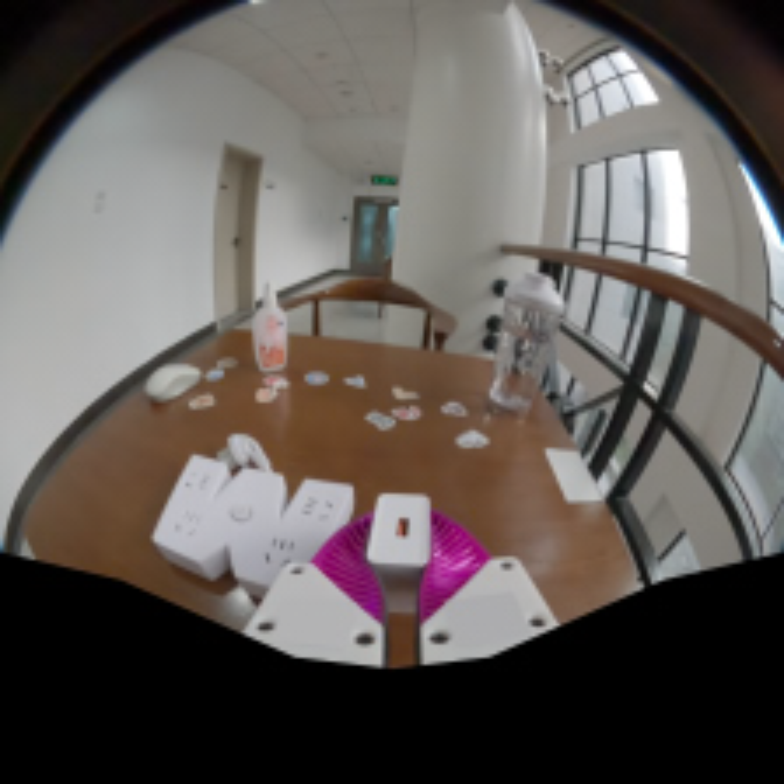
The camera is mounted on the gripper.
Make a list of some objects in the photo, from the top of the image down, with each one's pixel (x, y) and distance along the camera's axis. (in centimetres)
- clear plastic water bottle: [533, 306], 35.3 cm
- white glue bottle: [271, 323], 44.1 cm
- wooden chair: [439, 323], 88.0 cm
- white computer mouse: [169, 383], 36.6 cm
- small paper sticker: [274, 383], 45.4 cm
- white paper card: [572, 474], 32.1 cm
- white power strip: [320, 509], 21.7 cm
- white power strip: [208, 509], 19.4 cm
- white power strip: [498, 607], 6.8 cm
- white power strip: [302, 614], 6.7 cm

